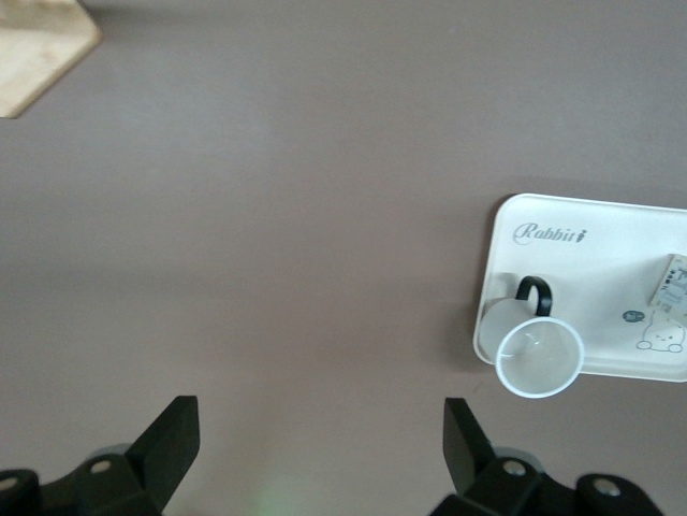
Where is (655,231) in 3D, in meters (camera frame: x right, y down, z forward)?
(0.378, -0.038, 0.505)

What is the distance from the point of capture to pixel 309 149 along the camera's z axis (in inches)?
19.33

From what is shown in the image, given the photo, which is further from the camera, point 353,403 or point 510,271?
point 353,403

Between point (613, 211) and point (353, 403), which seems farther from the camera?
point (353, 403)

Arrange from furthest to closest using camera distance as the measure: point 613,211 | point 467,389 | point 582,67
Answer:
point 467,389 → point 613,211 → point 582,67

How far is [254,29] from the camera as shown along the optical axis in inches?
18.21

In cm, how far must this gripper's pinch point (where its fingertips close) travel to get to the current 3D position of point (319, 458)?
47.6

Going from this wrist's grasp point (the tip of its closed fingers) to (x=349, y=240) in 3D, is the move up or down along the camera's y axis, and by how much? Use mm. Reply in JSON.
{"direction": "up", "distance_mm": 90}

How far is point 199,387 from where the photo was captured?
0.565 m

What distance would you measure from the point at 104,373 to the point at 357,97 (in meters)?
0.490

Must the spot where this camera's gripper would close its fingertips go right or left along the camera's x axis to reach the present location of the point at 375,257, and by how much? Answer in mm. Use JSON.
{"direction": "right", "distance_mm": 46}

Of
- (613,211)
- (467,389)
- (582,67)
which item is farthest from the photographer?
(467,389)

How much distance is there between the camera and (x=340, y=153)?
0.492 meters

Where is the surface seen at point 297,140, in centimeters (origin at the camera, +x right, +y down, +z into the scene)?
(-5.8, -14.4, 48.9)

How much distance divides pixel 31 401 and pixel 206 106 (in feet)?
1.552

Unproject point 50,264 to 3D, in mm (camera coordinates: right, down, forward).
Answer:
(-379, 3, 528)

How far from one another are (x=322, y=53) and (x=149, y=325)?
40.1cm

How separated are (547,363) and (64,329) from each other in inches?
24.44

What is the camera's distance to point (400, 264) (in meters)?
0.522

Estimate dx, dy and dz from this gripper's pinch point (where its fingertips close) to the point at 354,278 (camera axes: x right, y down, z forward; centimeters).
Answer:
(2.0, -4.2, 36.2)

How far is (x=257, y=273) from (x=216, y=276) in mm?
53

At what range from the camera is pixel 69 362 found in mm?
559

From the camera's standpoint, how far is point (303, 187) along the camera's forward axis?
50.2 cm

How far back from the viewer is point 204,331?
0.546m

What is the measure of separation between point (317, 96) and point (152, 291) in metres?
0.320

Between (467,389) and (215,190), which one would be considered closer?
(215,190)

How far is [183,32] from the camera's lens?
464 mm
